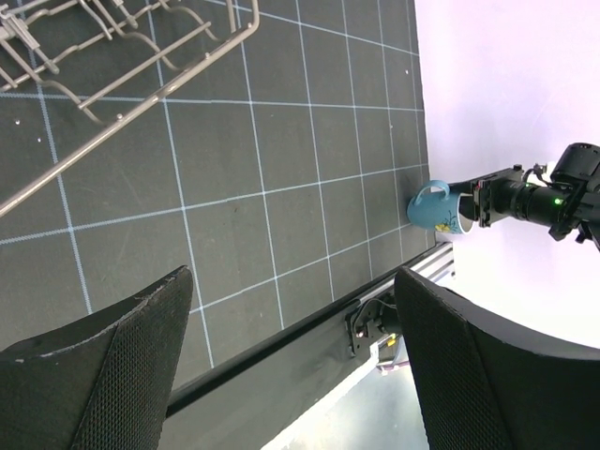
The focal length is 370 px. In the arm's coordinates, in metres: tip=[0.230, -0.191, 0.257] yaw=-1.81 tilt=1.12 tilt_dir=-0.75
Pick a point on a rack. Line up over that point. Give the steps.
Rack: at (117, 22)
Where the gripper would land: (97, 253)
Error right in the picture ≈ 0.009 m
Error up in the picture ≈ 0.206 m
Picture right, in the arm's axes = (cos(yaw), sin(yaw)) = (cos(-1.81), sin(-1.81)) = (-0.237, -0.972)
Picture up, in the arm's axes = (-sin(yaw), cos(yaw)) = (0.972, -0.237)
Move = error right · picture right + error up · picture up = 0.009 · (-0.237, -0.972) + 0.206 · (0.972, -0.237) = (0.198, -0.058) m
New position = tip + move = (0.230, -0.191) + (0.198, -0.058) = (0.428, -0.249) m
Distance to move = √(0.198² + (-0.058)²) = 0.206 m
Already lined up (within 0.02 m)? 0.206 ≥ 0.02, so no
